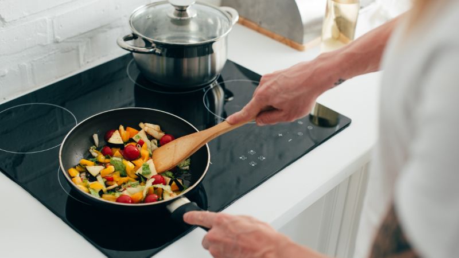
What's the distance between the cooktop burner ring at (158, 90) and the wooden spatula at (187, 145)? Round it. 0.3 metres
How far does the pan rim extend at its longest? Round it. 0.2 metres
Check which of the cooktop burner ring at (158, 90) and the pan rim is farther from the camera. the cooktop burner ring
